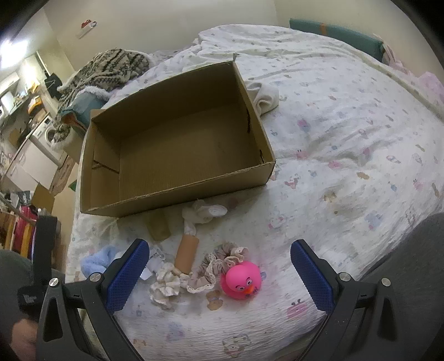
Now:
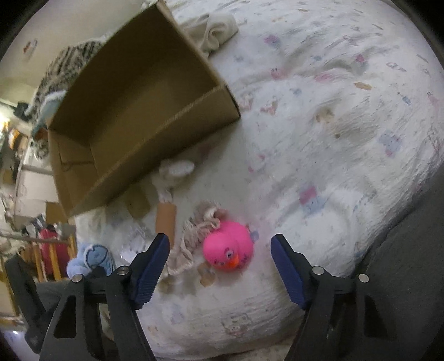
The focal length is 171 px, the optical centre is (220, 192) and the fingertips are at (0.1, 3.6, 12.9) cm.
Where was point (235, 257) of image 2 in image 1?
[251, 285]
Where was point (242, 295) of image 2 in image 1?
[246, 319]
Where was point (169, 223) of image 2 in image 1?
[191, 252]
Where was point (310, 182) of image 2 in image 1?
[311, 242]
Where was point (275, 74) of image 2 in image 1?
[299, 154]
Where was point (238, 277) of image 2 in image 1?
[245, 305]
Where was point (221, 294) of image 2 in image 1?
[226, 317]
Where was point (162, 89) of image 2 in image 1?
[208, 137]
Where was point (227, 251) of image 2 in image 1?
[248, 279]
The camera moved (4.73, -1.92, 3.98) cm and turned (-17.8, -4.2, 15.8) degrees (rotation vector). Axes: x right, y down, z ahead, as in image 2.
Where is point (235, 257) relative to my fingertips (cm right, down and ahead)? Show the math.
Match in image 1: (251, 285)
Lens distortion: too large to triangulate
Depth ≈ 12.1 cm
Right of the camera ≈ 1.1 cm
Down from the camera ≈ 4.8 cm
Offset = (right, down, depth) - fingertips = (1.1, 4.8, 12.1) - (0.1, 3.6, 12.9) = (1.0, 1.2, -0.8) cm
If I closed now, would that point be between the fingertips? yes
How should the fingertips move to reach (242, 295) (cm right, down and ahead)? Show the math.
Match in image 1: (246, 319)
Lens distortion: too large to triangulate
Depth ≈ 12.7 cm
Right of the camera ≈ 1.8 cm
Down from the camera ≈ 8.8 cm
Offset = (right, down, depth) - fingertips = (1.8, 8.8, 12.7) - (0.1, 3.6, 12.9) = (1.7, 5.2, -0.2) cm
If I closed now, would that point be between the fingertips? no
